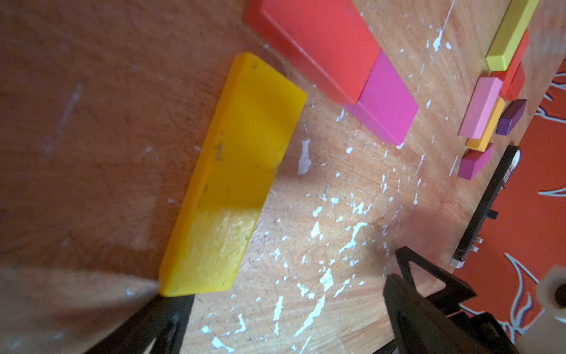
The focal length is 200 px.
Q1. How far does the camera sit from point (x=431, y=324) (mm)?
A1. 64

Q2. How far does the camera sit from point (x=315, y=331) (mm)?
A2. 182

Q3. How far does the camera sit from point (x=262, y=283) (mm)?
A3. 123

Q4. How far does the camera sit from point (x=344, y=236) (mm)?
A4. 160

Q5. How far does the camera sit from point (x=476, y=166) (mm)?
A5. 264

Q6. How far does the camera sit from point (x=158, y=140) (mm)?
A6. 70

